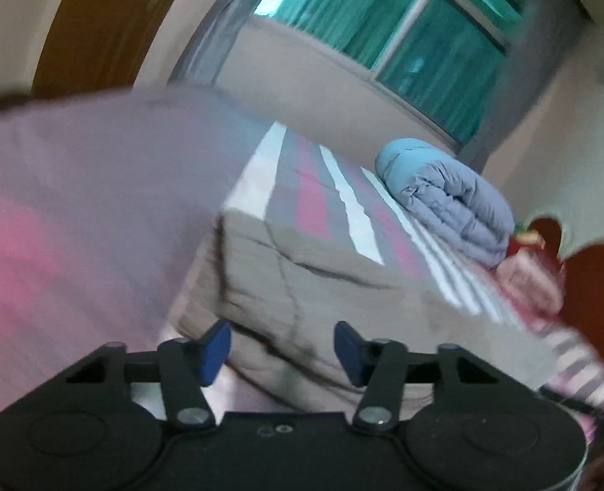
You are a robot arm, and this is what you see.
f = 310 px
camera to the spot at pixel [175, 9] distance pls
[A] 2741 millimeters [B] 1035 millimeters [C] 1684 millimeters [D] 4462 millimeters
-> [B] 1035 millimeters
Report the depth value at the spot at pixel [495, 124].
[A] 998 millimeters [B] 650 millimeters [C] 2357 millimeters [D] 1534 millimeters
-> [D] 1534 millimeters
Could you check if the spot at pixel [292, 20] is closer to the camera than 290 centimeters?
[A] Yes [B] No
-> [A] Yes
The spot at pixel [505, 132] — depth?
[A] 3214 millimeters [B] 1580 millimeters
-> [B] 1580 millimeters
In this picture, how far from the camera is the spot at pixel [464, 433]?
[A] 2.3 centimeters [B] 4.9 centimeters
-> [B] 4.9 centimeters
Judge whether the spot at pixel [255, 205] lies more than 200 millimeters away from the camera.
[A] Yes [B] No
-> [A] Yes
